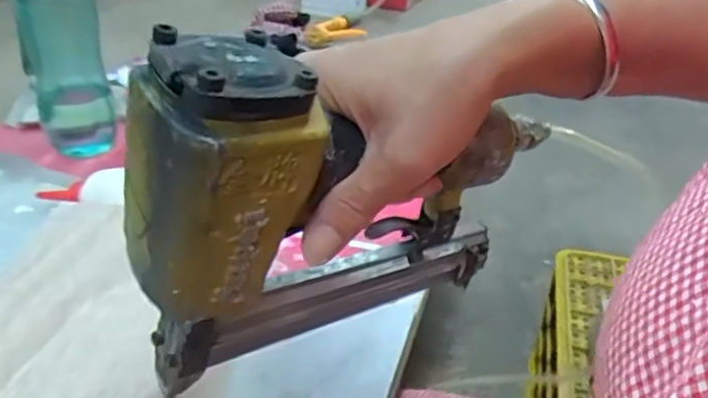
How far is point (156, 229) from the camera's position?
23.2 centimetres

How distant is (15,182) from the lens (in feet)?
2.288

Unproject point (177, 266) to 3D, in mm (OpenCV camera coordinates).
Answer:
(-63, 24, 234)

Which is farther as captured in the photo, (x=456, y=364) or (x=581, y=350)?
(x=456, y=364)

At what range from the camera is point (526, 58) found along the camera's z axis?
0.889 ft

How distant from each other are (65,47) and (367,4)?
2.539 ft

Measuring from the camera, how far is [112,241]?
41.6cm

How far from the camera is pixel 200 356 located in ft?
0.957

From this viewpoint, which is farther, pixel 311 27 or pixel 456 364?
pixel 456 364

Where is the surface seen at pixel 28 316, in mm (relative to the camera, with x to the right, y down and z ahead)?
(-170, 61, 354)

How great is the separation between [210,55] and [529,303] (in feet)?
4.667

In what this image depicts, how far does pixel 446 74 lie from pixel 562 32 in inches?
2.66

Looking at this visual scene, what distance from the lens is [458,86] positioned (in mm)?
256

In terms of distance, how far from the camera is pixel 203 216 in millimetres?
219

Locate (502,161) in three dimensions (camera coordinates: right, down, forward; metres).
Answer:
(0.079, -0.020, 0.326)

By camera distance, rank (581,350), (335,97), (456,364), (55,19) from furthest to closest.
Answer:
1. (456,364)
2. (581,350)
3. (55,19)
4. (335,97)

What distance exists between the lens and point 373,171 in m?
0.261

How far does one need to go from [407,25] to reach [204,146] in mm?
1403

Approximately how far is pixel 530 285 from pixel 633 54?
4.390 ft

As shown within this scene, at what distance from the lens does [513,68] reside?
271 millimetres

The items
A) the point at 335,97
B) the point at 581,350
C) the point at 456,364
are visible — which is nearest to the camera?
the point at 335,97

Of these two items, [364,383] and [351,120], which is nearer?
[351,120]

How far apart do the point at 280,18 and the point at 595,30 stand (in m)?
0.883
